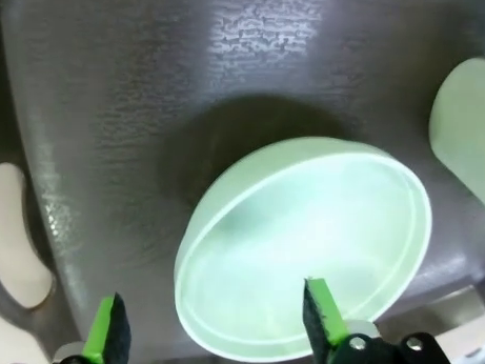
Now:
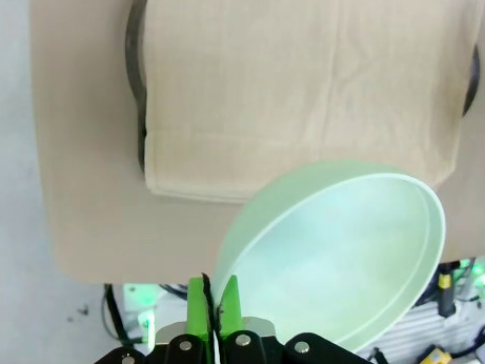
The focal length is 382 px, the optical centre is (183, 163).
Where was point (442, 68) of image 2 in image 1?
out of view
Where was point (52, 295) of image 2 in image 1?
hidden
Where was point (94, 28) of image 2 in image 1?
out of view
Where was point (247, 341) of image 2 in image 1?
on the gripper
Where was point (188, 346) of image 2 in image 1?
on the gripper
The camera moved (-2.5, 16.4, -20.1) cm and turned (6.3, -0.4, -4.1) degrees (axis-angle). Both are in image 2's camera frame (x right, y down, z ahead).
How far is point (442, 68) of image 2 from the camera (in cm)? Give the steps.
In image 1: out of view, so can't triangulate
Estimated depth ≈ 44.5 cm
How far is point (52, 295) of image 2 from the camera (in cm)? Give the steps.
In image 1: hidden, so can't triangulate
Estimated depth ≈ 141.9 cm
